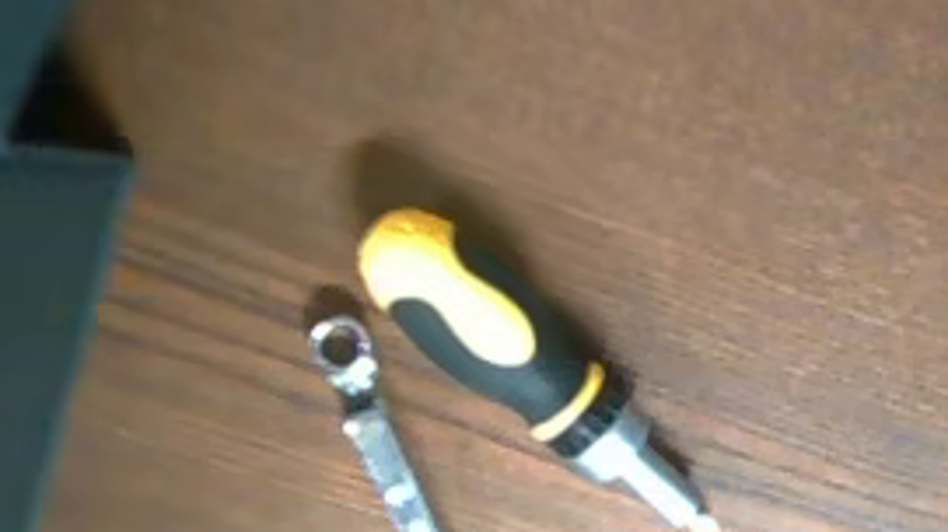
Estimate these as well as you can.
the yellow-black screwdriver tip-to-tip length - 12 centimetres
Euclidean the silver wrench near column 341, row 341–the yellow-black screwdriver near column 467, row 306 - 5 centimetres
